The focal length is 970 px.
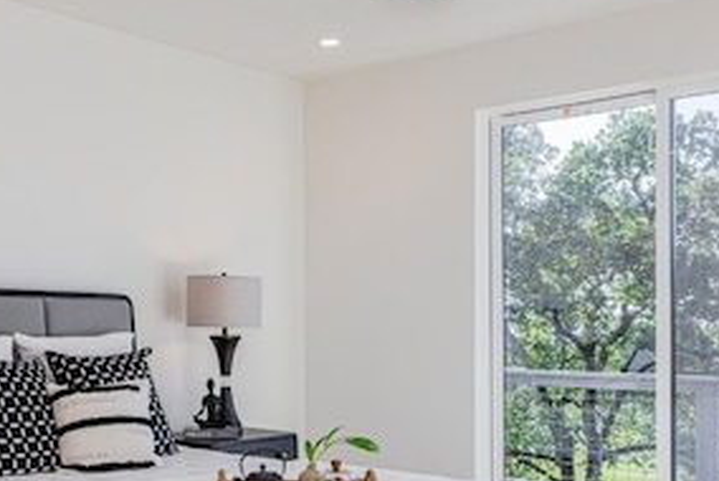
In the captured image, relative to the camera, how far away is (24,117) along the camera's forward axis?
4.40 m

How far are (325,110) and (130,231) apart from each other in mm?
1624

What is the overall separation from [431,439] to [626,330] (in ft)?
3.96

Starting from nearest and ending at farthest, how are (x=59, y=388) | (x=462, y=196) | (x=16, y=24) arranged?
(x=59, y=388) < (x=16, y=24) < (x=462, y=196)

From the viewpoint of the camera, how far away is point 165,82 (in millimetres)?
5154

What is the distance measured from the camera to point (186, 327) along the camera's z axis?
5184 millimetres

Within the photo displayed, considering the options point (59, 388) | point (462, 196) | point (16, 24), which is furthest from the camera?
point (462, 196)

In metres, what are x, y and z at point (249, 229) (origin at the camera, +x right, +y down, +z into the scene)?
(-0.65, -0.06, 5.62)

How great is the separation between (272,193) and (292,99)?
619mm

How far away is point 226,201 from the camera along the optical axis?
5.49 meters

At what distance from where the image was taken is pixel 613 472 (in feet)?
16.0

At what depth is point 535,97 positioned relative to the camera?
5.15 metres

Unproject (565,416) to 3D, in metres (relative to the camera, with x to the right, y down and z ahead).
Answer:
(1.05, 0.91, 5.08)

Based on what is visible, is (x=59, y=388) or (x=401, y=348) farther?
(x=401, y=348)

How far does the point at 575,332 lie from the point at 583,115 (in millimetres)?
1112

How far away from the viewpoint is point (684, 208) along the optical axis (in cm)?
476

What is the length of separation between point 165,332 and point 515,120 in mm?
2201

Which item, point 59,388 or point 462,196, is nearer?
point 59,388

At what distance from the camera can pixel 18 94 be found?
14.4 ft

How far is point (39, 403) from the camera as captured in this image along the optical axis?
3.53 metres

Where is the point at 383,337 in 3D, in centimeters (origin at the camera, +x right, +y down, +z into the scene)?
(13, 57, 559)

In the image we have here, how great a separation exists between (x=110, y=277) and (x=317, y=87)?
1952 mm

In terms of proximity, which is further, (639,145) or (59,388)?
(639,145)
